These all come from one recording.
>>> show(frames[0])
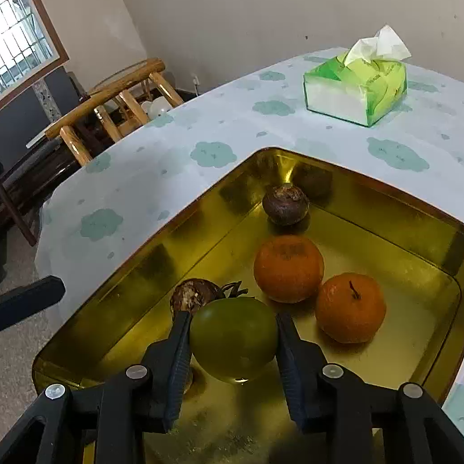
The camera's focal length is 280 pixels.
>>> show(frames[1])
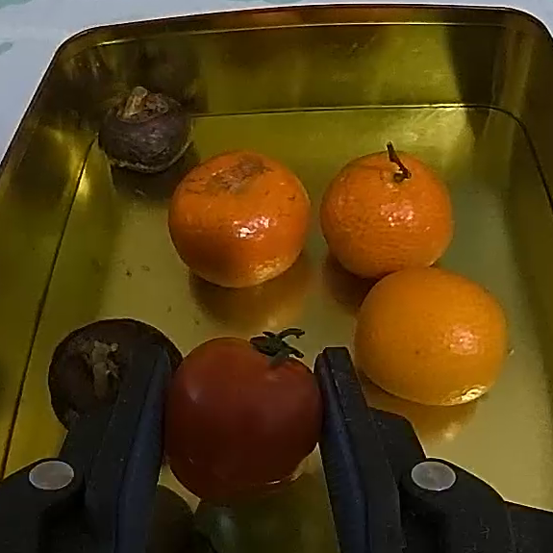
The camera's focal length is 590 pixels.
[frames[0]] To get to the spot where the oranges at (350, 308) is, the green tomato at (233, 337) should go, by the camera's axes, 5.8 centimetres to the right, 0.3 centimetres up and 2.7 centimetres forward.
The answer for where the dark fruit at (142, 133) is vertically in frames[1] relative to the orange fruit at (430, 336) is up.
